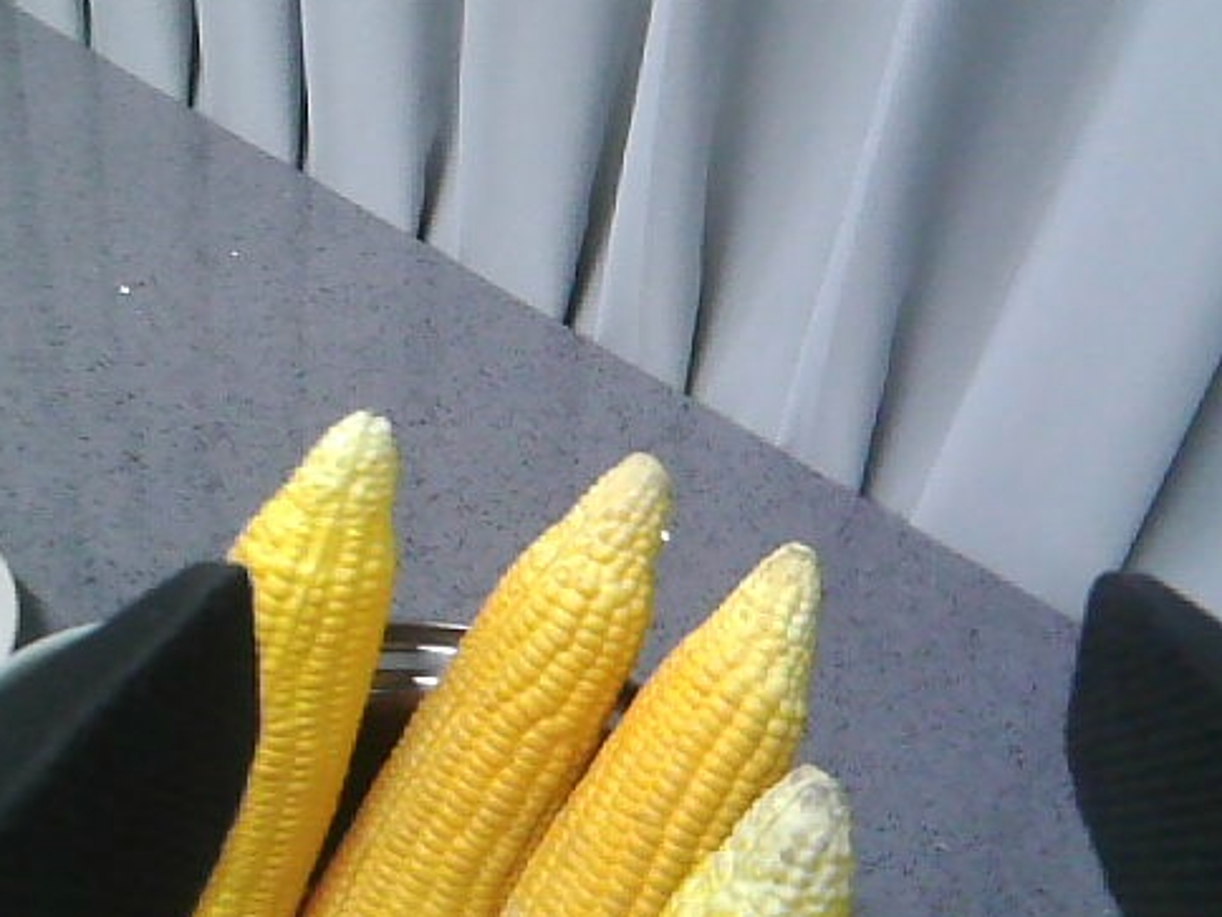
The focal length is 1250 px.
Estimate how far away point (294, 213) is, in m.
0.83
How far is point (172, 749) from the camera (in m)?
0.10
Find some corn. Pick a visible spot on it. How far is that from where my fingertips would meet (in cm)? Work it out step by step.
Where the fingertips would meet: at (679, 660), depth ≈ 12.0 cm
Corn: at (496, 746), depth ≈ 32.0 cm
Forward = object depth - fingertip depth = 32.0 - 12.0 = 20.0 cm
Right of the fingertips ≈ -4.7 cm
Down from the fingertips ≈ 7.1 cm
Total distance = sqrt(forward^2 + right^2 + down^2) = sqrt(20.0^2 + (-4.7)^2 + 7.1^2) = 21.7 cm
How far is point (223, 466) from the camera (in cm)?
61.4
